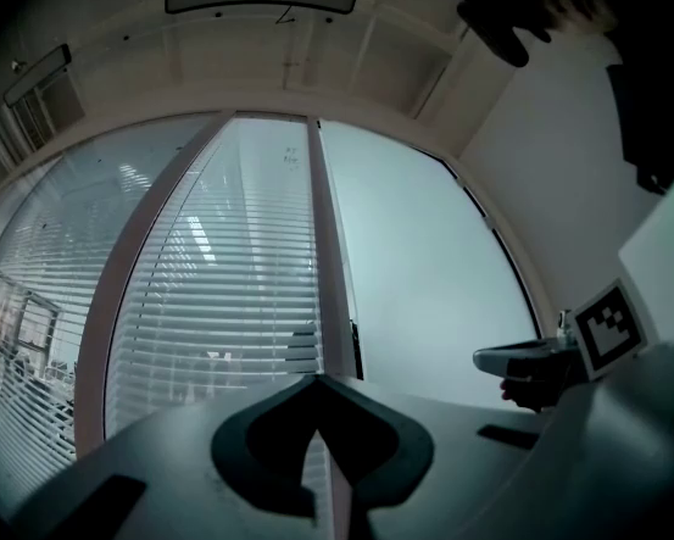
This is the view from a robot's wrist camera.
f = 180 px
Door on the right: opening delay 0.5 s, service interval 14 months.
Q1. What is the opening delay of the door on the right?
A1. 0.5 s

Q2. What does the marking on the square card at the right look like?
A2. It has a black square with a blocky white pattern inside it, on a white background.

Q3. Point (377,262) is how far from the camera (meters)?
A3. 0.436 meters.

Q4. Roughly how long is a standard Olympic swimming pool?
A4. An Olympic swimming pool is 50 metres long.

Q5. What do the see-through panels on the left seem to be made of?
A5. Clear glass

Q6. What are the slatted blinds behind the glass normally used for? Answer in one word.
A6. Shading

